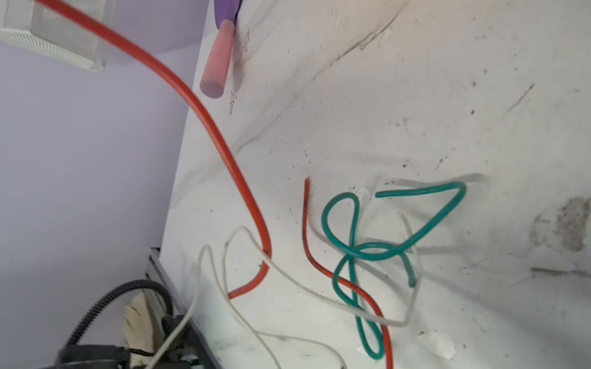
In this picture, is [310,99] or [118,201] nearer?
[310,99]

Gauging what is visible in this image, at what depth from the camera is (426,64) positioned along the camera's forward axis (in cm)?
17.7

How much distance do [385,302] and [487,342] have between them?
5.2 centimetres

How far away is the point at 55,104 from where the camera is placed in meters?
0.49

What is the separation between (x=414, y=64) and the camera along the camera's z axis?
0.602 ft

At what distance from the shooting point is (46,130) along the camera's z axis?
484mm

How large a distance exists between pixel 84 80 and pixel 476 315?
565 millimetres

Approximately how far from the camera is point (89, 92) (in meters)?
0.51

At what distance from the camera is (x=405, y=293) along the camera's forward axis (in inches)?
6.37

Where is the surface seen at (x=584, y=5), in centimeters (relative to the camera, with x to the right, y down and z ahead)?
(10.7, -6.1, 12.4)

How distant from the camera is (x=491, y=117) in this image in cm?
14.4

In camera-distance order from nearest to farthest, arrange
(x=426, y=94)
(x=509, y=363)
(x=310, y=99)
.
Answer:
(x=509, y=363) → (x=426, y=94) → (x=310, y=99)

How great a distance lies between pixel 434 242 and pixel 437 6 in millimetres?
116

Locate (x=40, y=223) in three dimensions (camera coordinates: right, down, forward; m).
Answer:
(-0.374, 0.056, 0.496)

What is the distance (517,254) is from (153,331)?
18.89 inches

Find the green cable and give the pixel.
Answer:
[354, 248]

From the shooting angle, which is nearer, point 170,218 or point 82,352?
point 82,352

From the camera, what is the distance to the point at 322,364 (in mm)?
199

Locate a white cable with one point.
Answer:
(306, 290)
